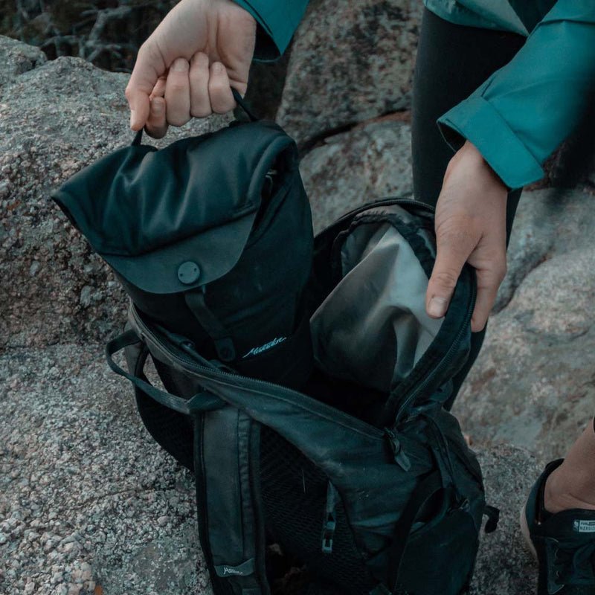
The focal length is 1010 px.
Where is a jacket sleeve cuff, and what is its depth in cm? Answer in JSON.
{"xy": [490, 140], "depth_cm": 119.3}
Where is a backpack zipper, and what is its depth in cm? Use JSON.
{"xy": [259, 383], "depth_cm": 117.1}
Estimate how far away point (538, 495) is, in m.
1.499
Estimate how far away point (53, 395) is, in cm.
152.3
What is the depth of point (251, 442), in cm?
117.0
